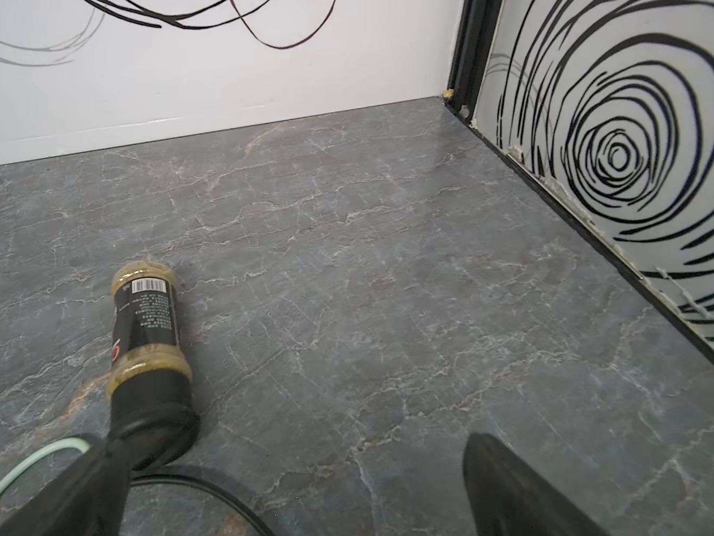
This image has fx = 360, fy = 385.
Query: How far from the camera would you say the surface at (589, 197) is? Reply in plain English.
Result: Measured from the camera, the surface at (589, 197) is 36 cm away.
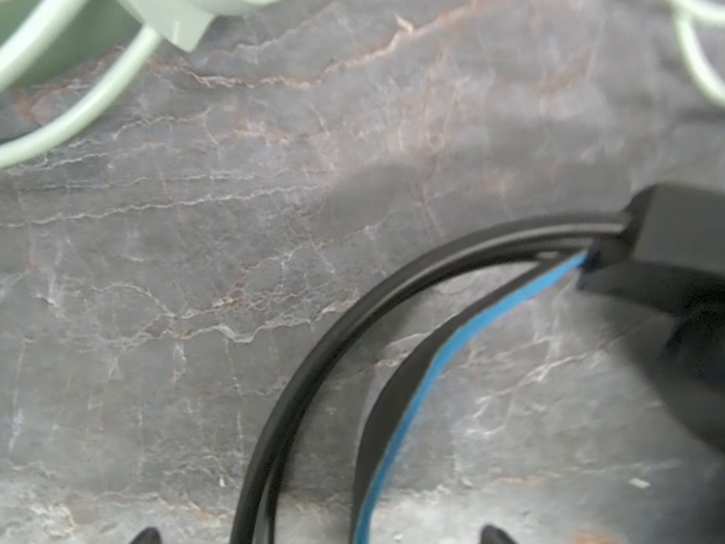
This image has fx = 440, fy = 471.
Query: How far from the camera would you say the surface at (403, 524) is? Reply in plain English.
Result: Measured from the camera, the surface at (403, 524) is 14 cm away.
